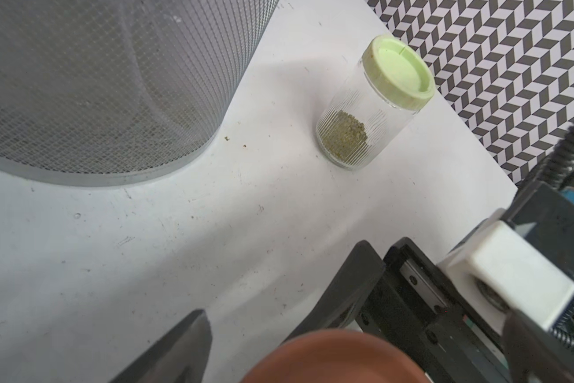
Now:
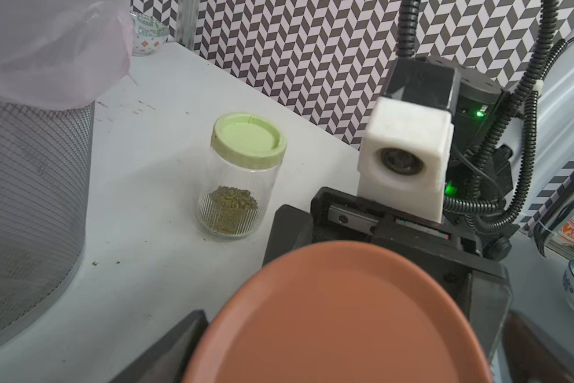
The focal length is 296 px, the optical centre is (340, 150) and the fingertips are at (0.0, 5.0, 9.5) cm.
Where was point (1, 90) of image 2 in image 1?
out of view
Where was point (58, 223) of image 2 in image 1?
[225, 87]
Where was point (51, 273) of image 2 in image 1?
[201, 133]
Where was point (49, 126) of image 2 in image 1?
out of view
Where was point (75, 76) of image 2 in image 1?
out of view
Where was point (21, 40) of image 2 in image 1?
out of view
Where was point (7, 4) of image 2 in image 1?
out of view
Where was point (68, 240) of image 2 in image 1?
[222, 108]
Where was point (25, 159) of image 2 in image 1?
[231, 6]
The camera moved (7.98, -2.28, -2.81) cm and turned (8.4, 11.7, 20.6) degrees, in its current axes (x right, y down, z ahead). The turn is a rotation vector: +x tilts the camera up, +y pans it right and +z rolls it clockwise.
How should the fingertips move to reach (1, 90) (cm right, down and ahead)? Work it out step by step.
In image 1: out of view, so can't triangulate
Depth by eye: about 12.3 cm
Right of the camera = (x - centre x) * depth / focal length = (1 - 340) * 12.3 / 296 = -14.1 cm
Down from the camera = (y - centre y) * depth / focal length = (90 - 150) * 12.3 / 296 = -2.5 cm
Offset = (right, down, depth) - fingertips = (-14.1, -2.5, 12.3) - (0.0, 5.0, 9.5) = (-14.1, -7.5, 2.8) cm
Between the fingers? no
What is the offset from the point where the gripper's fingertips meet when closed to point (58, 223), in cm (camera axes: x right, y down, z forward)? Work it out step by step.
In image 1: (225, 87)
Lens distortion: small
Without the rotation = (225, 87) rotated by (-8.4, -11.7, -20.6) degrees = (142, 186)
Parallax in x = 142 - 58 = 84 px
Pixels from centre = 142 - 340 = -198 px
Depth = (focal length * move right - pixels from centre * move ahead) / parallax = (296 * 7.98 - (-198) * (-2.81)) / 84 = (2362.08 - 556.38) / 84 = 1805.7 / 84 = 21.5 cm
Right of the camera: about -20.7 cm
Down from the camera: about 5.0 cm
Offset = (right, down, depth) - fingertips = (-20.7, 5.0, 21.5) - (0.0, 5.0, 9.5) = (-20.7, 0.0, 12.0) cm
Between the fingers? no
